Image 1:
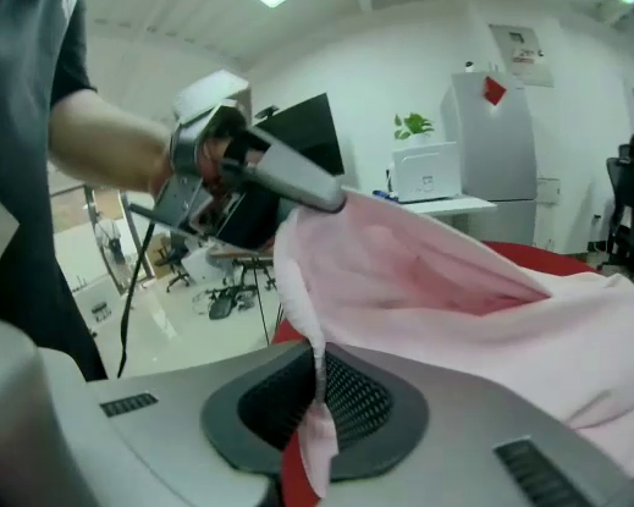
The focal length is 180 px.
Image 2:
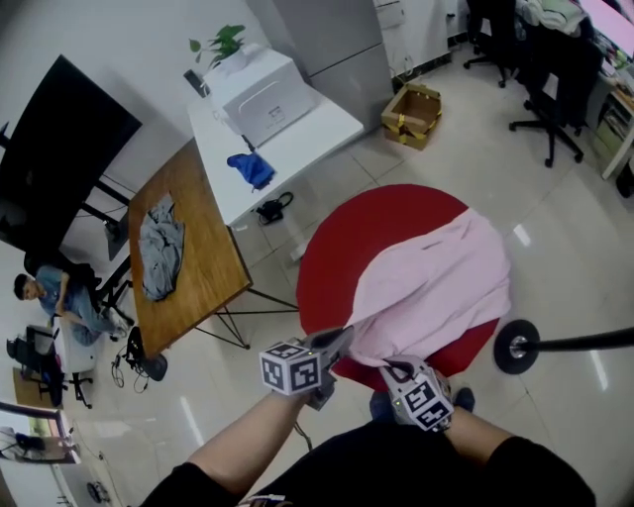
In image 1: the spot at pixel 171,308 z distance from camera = 2.4 metres.
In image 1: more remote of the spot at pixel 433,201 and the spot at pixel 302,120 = The spot at pixel 302,120.
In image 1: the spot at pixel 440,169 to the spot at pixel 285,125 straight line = 1.4 metres.
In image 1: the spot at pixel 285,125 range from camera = 1.4 metres.
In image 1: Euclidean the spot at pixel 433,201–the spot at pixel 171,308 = 3.4 metres.
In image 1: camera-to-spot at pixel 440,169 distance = 0.7 metres.
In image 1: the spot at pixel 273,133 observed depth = 1.5 metres.
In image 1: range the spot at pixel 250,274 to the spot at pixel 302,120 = 2.1 metres.
